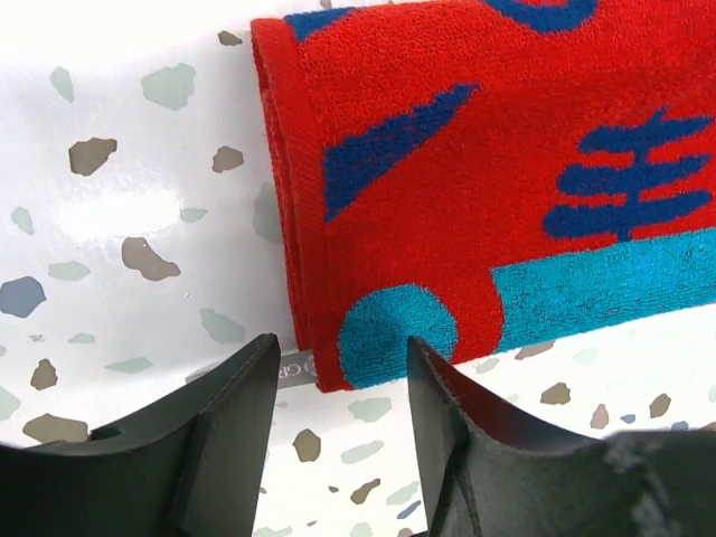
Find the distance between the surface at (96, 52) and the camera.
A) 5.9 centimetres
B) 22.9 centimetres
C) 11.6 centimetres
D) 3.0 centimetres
C) 11.6 centimetres

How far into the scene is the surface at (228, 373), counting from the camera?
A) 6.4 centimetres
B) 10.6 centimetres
B) 10.6 centimetres

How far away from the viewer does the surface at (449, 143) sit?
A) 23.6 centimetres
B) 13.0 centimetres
B) 13.0 centimetres

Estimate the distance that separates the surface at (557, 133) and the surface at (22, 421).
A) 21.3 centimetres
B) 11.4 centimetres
A) 21.3 centimetres

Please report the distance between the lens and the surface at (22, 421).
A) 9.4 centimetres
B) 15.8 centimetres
B) 15.8 centimetres

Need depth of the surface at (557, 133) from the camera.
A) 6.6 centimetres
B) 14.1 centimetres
B) 14.1 centimetres

